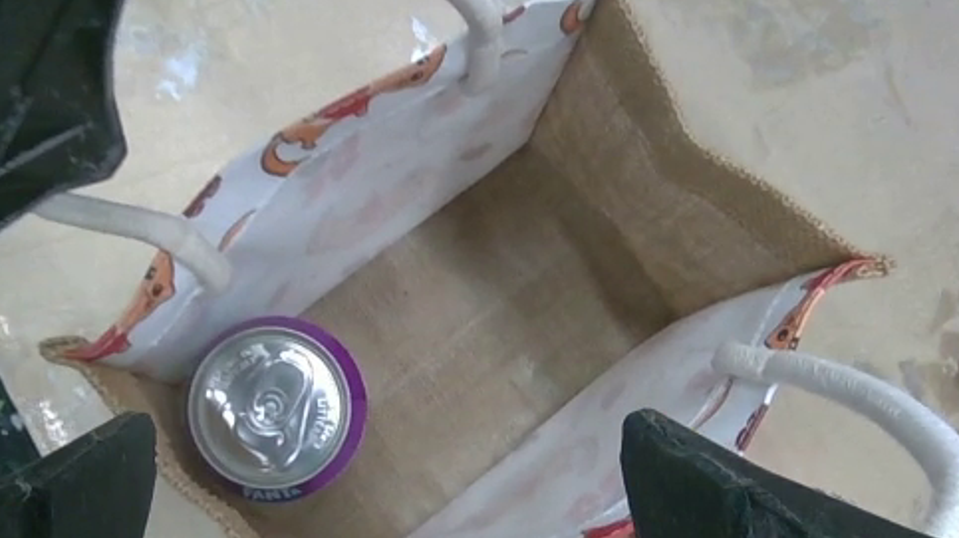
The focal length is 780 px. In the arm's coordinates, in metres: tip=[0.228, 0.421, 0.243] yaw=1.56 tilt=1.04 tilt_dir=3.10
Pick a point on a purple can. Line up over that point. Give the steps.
Purple can: pixel (276, 409)
Spot straight below the gripper: (368, 442)
Offset right in the picture ≈ -0.032 m
Offset up in the picture ≈ 0.009 m
Picture right, in the arm's axes = (cos(yaw), sin(yaw)) = (cos(1.56), sin(1.56)) = (0.011, 1.000)
Picture up, in the arm's axes = (-sin(yaw), cos(yaw)) = (-1.000, 0.011)
Move = offset right * picture right + offset up * picture up = -0.032 * (0.011, 1.000) + 0.009 * (-1.000, 0.011) = (-0.009, -0.032) m
Target = tip + move = (0.228, 0.421) + (-0.009, -0.032) = (0.219, 0.389) m
Length of the move = sqrt((-0.009)^2 + (-0.032)^2) = 0.033 m
Lined up before the move (within 0.02 m)? 0.033 >= 0.02, so no
